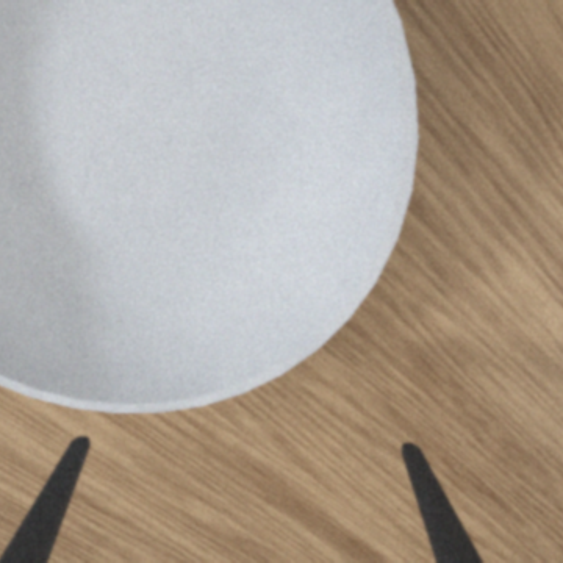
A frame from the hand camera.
[request] What's the left/right, up/down, in/out move that gets the jaws onto the bowl near (105, 180)? I need it in mm.
[reply] Roughly 39mm to the left, 56mm up and 40mm forward.
[request] Where does pixel (433, 333) sit relative to the end effector, in its frame, along all three axes? I need it in mm.
[reply] You'd move 60mm to the right, 4mm up and 46mm forward.
[request] From fingertips to pixel (244, 93), what's the distance? I need it in mm.
[reply] 89mm away.
